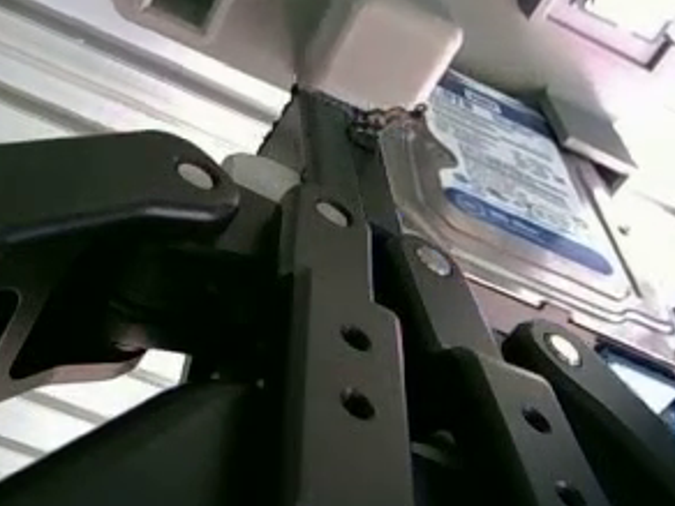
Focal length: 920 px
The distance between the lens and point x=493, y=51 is 14 inches.
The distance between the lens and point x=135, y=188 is 4 inches.
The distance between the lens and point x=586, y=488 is 4 inches.
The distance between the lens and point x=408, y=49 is 8 inches.
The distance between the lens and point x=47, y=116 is 15 inches.
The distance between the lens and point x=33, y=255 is 4 inches.
